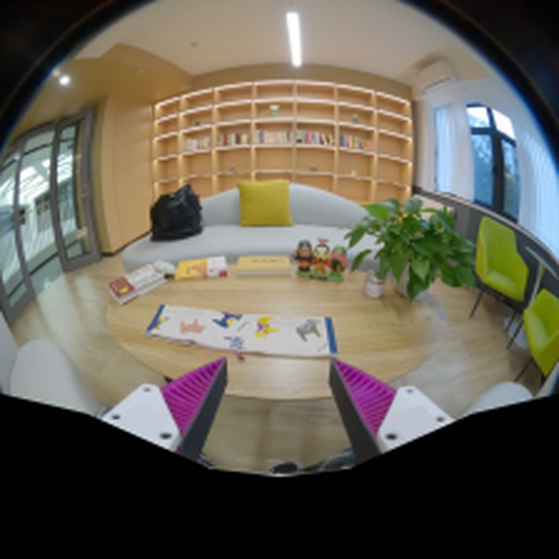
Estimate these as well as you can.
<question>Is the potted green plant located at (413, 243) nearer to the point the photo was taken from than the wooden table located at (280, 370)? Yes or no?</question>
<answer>No.</answer>
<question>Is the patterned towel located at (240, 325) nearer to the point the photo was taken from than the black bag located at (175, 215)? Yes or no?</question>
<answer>Yes.</answer>
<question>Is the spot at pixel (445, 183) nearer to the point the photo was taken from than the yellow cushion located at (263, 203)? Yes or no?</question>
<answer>No.</answer>
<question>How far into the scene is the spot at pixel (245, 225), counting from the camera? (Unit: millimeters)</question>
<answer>About 1609 millimeters.</answer>
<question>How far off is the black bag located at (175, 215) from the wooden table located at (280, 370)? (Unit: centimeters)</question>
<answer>About 120.7 centimeters.</answer>
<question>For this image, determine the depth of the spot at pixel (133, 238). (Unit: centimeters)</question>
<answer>About 253.2 centimeters.</answer>
